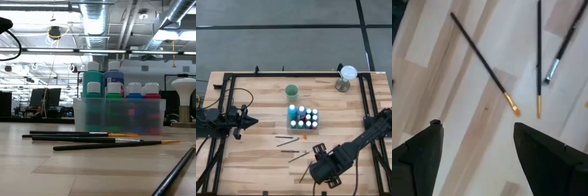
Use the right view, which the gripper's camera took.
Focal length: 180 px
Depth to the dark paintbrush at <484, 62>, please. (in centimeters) 24.9 centimeters
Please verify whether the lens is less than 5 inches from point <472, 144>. nope
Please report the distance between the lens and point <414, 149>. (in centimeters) 6.6 centimeters
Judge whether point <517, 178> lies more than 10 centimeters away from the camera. yep
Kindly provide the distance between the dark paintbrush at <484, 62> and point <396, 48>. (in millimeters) 125 millimeters
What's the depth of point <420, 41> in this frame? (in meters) 0.231 meters
